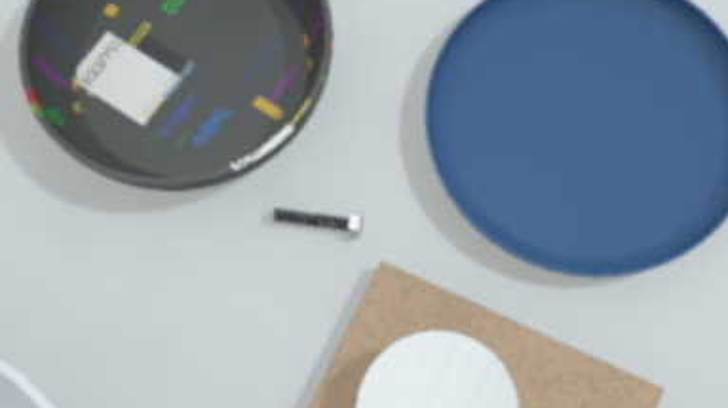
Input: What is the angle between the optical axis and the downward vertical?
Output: 18 deg
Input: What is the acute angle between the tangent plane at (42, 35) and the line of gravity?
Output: 13 deg
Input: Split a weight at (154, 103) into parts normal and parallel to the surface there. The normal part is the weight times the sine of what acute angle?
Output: 90 deg
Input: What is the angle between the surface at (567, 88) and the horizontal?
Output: 0 deg
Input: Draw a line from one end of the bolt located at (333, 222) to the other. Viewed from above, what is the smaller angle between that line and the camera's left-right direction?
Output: 9 deg
